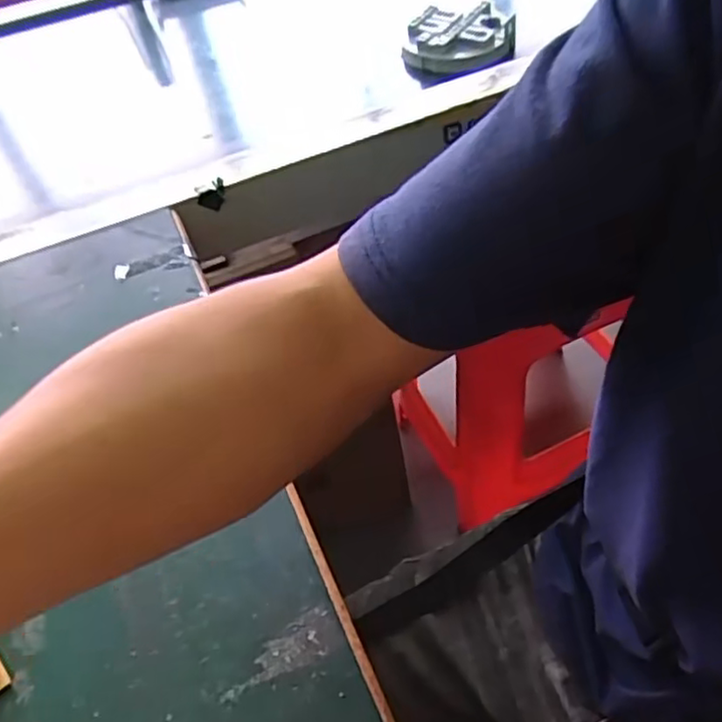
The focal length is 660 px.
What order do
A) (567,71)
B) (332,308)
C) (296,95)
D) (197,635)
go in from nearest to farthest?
(567,71) < (332,308) < (197,635) < (296,95)

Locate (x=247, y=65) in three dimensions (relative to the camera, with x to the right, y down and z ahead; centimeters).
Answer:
(-16.3, -43.6, 103.8)

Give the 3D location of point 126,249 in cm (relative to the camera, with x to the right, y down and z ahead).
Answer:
(-16.6, -7.9, 50.3)

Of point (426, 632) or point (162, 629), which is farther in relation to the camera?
point (426, 632)

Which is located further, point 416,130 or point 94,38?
point 94,38

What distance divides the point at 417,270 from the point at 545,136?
0.063 metres

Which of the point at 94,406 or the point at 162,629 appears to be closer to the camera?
the point at 94,406

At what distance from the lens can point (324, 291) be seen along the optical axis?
0.265 metres

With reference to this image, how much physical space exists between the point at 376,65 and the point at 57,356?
924mm

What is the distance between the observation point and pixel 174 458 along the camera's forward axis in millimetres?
221

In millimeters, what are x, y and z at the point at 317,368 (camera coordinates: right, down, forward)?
(-16, 3, 254)

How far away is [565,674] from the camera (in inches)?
17.79

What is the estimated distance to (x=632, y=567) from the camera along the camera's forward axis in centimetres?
35.3

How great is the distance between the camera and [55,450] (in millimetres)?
199

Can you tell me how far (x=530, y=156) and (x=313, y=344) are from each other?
10.4 cm

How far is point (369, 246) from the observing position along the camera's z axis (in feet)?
0.850

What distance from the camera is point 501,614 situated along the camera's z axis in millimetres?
494

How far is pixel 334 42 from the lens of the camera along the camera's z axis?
109.7 centimetres

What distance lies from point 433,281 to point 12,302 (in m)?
0.349

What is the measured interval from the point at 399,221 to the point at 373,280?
0.024 meters

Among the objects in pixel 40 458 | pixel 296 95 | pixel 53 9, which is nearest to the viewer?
pixel 40 458

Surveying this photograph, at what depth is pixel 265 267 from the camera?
836 millimetres

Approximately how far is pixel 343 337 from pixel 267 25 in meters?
0.852
